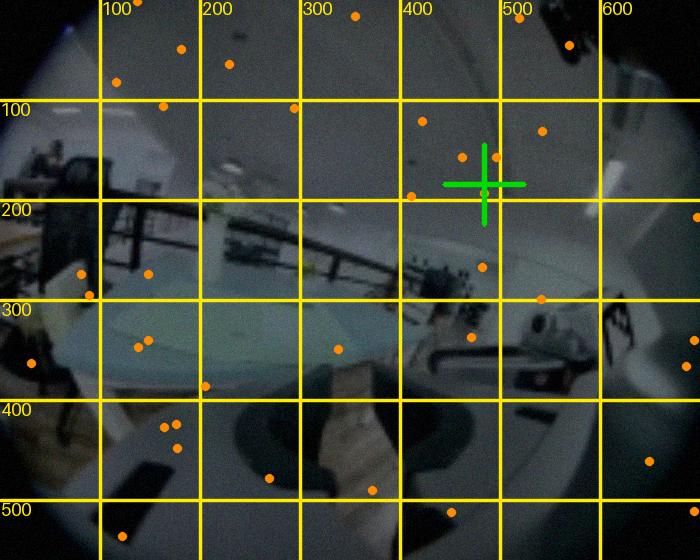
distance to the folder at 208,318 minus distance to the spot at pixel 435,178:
-10.1 feet
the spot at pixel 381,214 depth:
15.0 feet
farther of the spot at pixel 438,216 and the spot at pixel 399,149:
the spot at pixel 438,216
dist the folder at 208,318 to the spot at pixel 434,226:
14.2 feet
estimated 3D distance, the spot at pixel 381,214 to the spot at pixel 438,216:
5.3 feet
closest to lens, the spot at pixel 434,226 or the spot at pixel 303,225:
the spot at pixel 434,226
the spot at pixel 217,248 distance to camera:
1.6 feet
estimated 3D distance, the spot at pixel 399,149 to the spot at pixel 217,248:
12.7 feet
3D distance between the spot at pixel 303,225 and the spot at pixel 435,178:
17.1 feet
